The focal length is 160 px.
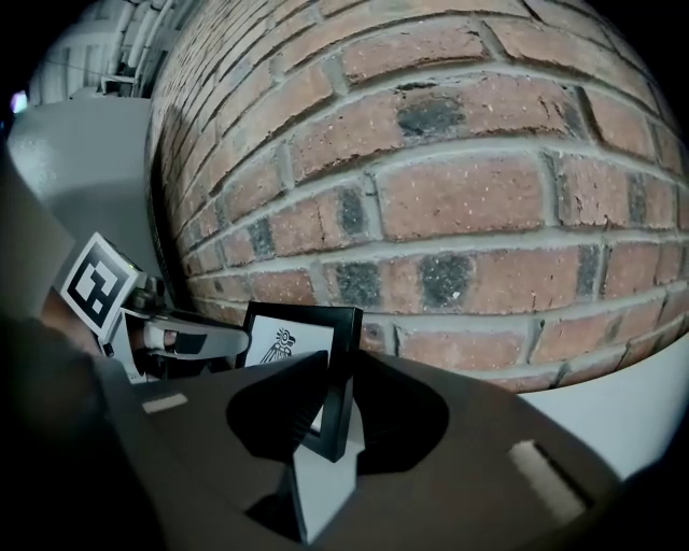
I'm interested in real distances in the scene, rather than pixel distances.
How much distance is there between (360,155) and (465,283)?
0.112m

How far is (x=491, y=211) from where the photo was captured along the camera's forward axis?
0.074m

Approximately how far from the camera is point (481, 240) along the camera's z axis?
3.23 inches

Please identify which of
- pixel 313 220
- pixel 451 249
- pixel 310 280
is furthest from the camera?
pixel 310 280

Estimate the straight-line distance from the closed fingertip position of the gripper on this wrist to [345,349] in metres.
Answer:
0.008

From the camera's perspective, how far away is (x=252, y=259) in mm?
183

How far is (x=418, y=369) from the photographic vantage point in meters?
0.070

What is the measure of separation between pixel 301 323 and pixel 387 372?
8.0 cm

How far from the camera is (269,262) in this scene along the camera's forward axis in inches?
6.66

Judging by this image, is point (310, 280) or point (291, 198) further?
point (310, 280)

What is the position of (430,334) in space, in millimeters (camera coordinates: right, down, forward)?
(69, 49, 117)

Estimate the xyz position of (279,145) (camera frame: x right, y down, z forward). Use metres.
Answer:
(-0.058, -0.114, 0.118)

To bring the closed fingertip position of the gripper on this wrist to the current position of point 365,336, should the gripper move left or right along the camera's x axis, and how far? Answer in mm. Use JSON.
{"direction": "right", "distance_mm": 27}

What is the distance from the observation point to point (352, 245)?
0.122 meters

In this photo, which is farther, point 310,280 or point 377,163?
point 310,280

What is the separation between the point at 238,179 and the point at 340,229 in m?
0.144

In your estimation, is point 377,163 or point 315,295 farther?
point 315,295

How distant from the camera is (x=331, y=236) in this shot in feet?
0.416

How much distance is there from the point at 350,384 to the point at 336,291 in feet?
0.249

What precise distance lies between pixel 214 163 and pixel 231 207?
81mm

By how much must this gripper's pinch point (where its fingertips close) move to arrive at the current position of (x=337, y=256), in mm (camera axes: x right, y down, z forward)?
(2, -66, 24)

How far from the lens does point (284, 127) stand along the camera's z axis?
0.358 feet

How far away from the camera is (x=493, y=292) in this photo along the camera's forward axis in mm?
87

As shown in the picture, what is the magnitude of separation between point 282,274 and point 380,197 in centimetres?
12.3

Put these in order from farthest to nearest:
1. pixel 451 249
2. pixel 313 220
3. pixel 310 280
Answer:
pixel 310 280
pixel 313 220
pixel 451 249

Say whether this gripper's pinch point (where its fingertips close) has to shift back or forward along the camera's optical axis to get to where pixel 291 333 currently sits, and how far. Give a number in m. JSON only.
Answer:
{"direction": "forward", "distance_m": 0.026}

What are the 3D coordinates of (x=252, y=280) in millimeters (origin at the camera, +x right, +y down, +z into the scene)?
(-121, 9, 197)
